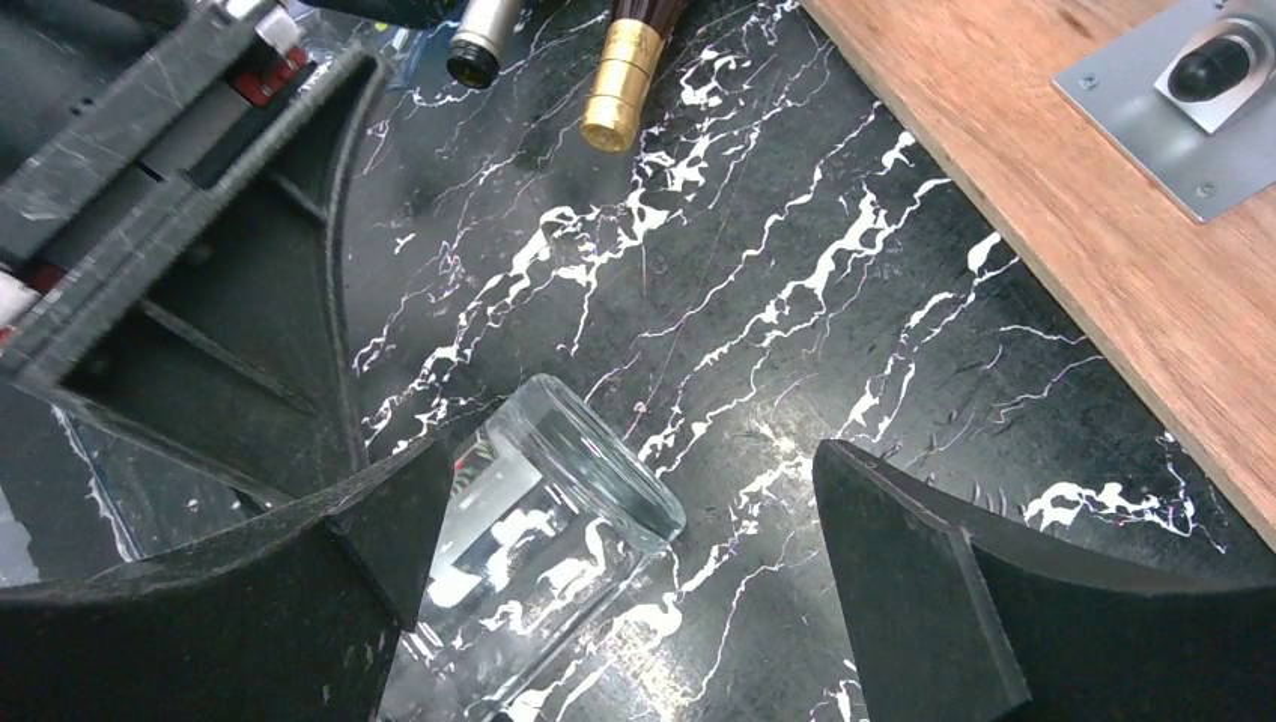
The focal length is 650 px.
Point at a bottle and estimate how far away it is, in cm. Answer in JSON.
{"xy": [476, 66], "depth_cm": 35.7}
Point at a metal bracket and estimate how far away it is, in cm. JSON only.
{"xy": [1212, 169], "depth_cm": 29.7}
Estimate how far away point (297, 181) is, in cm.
14.8
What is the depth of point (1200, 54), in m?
0.273
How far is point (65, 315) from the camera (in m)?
0.118
